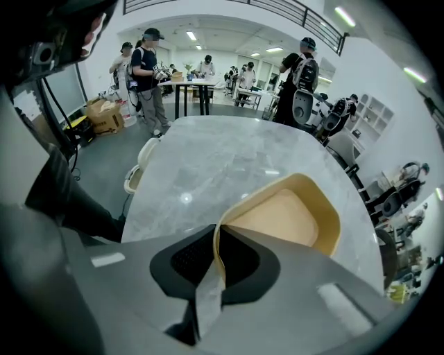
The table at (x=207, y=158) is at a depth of 21 cm.
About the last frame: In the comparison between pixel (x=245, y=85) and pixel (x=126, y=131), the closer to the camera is pixel (x=126, y=131).
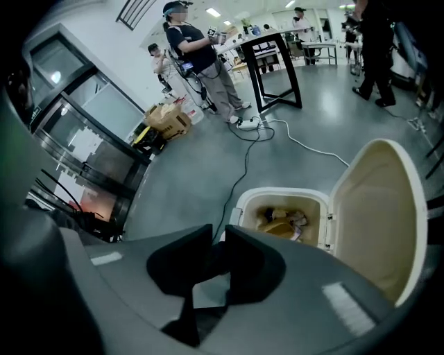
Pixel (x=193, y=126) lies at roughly 183 cm from the camera.
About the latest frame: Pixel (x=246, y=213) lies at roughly 29 cm from the camera.
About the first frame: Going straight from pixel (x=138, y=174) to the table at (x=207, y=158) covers 62 cm.
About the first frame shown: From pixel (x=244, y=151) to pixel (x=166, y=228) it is 22 cm.
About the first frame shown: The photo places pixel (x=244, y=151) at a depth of 24 cm.
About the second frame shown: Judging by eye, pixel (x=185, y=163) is 132 cm from the camera.
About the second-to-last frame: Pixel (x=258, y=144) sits 27 cm from the camera.
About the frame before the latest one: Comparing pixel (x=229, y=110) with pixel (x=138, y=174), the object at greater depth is pixel (x=229, y=110).
